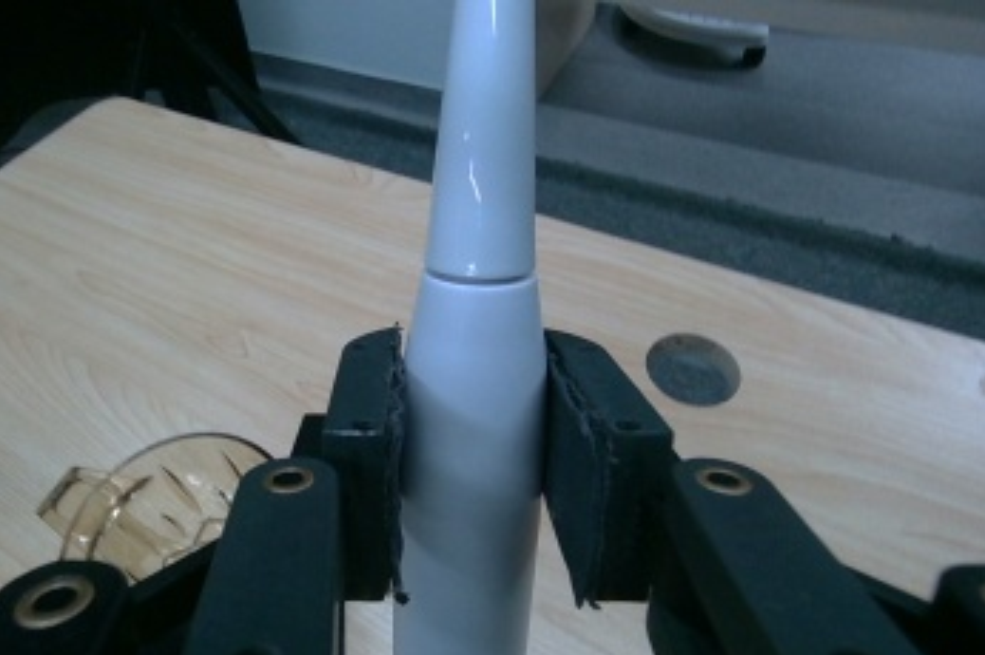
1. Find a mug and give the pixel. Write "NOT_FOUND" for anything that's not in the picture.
x=146, y=502
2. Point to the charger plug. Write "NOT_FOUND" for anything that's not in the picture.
NOT_FOUND
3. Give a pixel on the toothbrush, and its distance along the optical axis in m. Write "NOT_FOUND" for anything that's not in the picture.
x=473, y=357, 0.087 meters
